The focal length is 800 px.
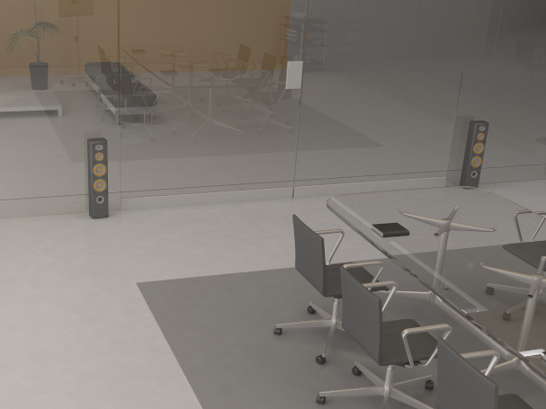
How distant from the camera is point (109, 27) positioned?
264 inches

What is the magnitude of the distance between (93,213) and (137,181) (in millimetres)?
515

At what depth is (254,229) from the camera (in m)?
7.01

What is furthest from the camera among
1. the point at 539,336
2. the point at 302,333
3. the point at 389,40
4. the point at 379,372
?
the point at 389,40

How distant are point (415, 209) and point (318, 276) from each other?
1.05 metres

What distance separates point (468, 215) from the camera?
18.0 feet

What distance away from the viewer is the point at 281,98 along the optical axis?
7.50 m

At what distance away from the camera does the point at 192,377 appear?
4638 mm

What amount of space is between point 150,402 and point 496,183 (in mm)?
5478

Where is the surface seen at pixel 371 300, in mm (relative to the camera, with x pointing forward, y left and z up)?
(4031, -493, -483)

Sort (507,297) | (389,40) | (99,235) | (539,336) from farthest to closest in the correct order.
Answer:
1. (389,40)
2. (99,235)
3. (507,297)
4. (539,336)

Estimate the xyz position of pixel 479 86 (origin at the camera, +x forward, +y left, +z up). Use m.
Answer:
(8.27, -2.05, 1.16)

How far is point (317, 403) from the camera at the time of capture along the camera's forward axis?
177 inches

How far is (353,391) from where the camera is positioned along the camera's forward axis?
14.6 feet

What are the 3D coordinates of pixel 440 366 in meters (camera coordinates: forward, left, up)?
(3.67, -0.76, -0.74)

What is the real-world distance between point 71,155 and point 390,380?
148 inches

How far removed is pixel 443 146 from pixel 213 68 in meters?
2.63

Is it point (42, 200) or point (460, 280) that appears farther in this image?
point (42, 200)

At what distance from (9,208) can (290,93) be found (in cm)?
277

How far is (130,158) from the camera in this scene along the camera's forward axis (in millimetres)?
7129

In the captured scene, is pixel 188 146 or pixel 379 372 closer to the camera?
pixel 379 372

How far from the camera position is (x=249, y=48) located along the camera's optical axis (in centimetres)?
722

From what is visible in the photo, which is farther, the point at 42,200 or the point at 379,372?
the point at 42,200
